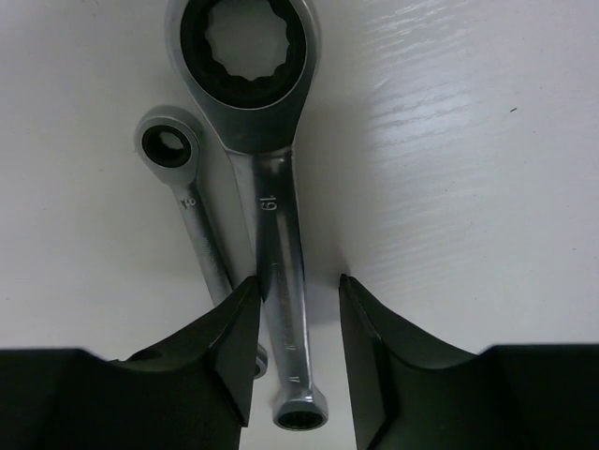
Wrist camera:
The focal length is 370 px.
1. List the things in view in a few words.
two wrenches, white surface, black gripper fingers
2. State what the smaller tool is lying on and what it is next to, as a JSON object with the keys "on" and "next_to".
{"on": "white surface", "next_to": "larger wrench"}
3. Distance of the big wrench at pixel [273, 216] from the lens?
About 4.6 in
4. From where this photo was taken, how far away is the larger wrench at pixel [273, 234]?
About 4.7 in
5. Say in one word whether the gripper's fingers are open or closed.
open
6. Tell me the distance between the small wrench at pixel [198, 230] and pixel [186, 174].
About 0.9 in
